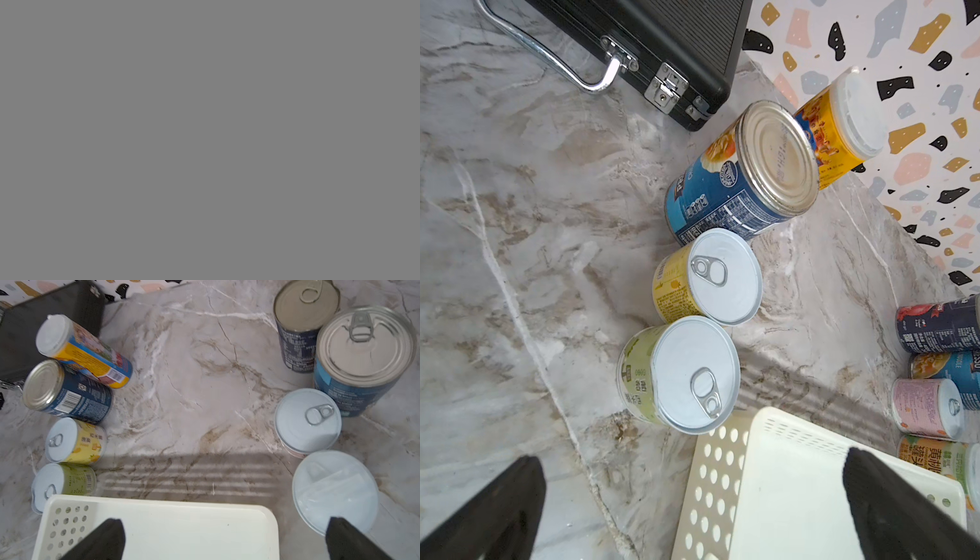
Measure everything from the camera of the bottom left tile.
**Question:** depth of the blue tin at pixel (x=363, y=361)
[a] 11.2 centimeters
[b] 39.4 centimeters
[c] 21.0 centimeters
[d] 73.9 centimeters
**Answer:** [c]

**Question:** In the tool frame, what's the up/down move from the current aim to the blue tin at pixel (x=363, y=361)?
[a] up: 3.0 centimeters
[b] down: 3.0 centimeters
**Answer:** [a]

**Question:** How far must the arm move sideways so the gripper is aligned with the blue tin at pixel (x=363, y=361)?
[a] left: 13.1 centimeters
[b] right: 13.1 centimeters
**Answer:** [b]

